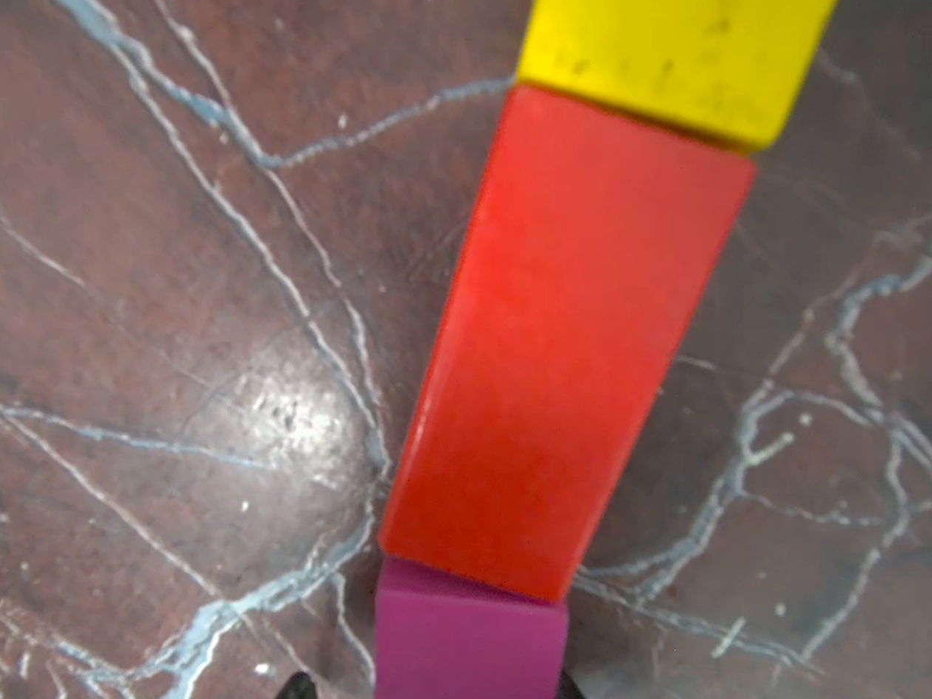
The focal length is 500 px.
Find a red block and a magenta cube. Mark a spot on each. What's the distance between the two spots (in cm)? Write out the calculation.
Red block: at (607, 204), depth ≈ 5.8 cm
Magenta cube: at (469, 640), depth ≈ 7.6 cm
Gap in the image plane ≈ 5.7 cm
Depth gap = 7.6 − 5.8 = 1.8 cm
Straight-line distance = √(gap in the image plane² + depth gap²) = √(5.7² + 1.8²) = 6.0 cm
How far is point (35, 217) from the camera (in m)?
0.080
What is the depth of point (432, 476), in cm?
7.0
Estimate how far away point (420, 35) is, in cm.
6.7
